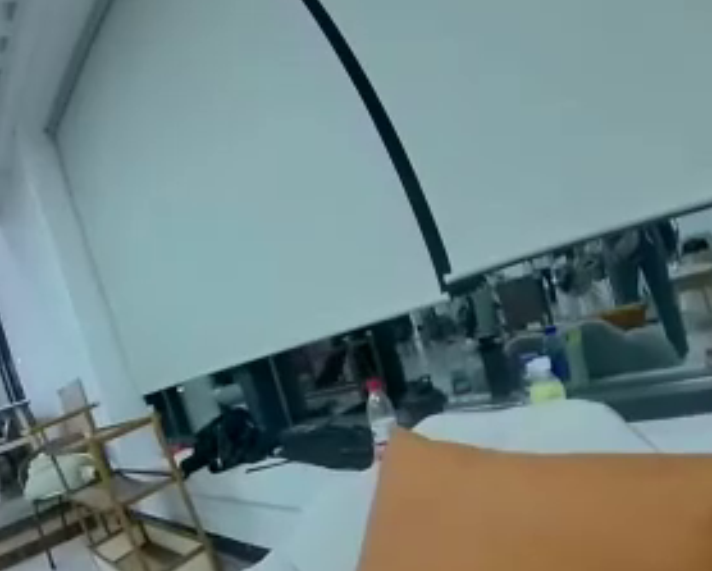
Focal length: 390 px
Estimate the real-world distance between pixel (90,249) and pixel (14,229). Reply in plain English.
Just about 92 cm.
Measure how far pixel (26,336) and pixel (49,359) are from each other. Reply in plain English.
Around 54 cm, point to point.
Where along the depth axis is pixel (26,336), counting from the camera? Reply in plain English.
Estimated at 228 cm.
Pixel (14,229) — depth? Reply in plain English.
It's roughly 207 cm from the lens.
